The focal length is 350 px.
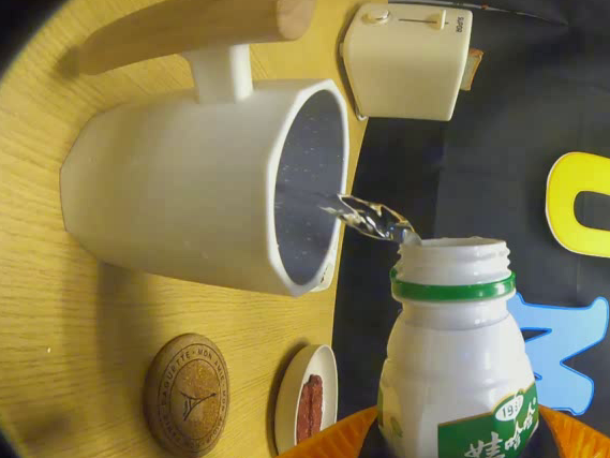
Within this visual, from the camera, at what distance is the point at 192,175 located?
9.1 cm

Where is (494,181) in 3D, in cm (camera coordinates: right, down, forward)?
(45.0, -14.4, 76.4)

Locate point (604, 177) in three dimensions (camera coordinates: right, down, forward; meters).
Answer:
(0.767, -0.195, 0.683)

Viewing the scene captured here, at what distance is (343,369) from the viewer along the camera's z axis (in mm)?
772

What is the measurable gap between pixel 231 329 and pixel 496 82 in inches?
38.45

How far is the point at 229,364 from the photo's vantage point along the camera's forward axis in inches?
10.47

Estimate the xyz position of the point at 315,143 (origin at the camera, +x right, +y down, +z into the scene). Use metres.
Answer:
(0.002, -0.038, 0.138)

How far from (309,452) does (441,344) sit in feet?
0.209

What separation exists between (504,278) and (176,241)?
97 mm

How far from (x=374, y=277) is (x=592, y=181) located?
0.650 meters

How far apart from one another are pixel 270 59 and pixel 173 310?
244mm

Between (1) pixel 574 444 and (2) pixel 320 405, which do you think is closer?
(1) pixel 574 444

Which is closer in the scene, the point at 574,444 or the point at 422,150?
the point at 574,444

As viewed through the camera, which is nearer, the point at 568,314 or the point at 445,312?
the point at 445,312

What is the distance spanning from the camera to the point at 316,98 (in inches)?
4.30

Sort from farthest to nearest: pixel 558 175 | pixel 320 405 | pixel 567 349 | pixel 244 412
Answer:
pixel 558 175 → pixel 567 349 → pixel 320 405 → pixel 244 412

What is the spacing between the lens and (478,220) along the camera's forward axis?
75.4 centimetres

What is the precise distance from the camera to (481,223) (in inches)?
29.52

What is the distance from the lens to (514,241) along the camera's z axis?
71.8 cm

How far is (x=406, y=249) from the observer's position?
0.101m

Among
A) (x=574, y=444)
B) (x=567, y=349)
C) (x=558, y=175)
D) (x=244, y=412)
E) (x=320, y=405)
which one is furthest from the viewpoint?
(x=558, y=175)

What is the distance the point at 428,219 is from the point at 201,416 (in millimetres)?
711

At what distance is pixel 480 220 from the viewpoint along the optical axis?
0.752 meters
